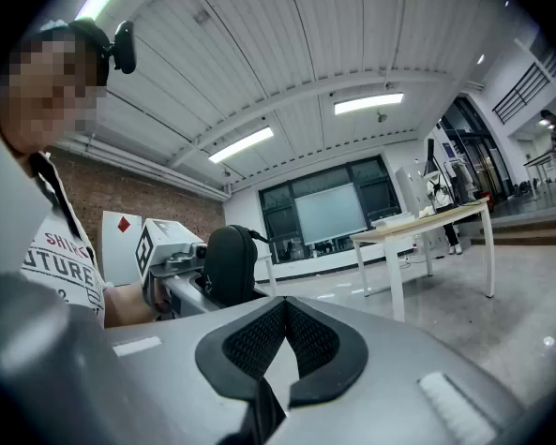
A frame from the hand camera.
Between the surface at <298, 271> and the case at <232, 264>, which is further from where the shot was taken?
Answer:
The surface at <298, 271>.
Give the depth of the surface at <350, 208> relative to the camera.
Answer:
About 3.62 m.
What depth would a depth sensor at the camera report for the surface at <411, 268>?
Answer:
About 1.66 m.
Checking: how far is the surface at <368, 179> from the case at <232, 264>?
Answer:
About 4.40 m.
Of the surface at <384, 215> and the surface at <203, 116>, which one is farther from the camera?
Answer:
The surface at <384, 215>.
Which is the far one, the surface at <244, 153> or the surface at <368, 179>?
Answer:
The surface at <368, 179>.
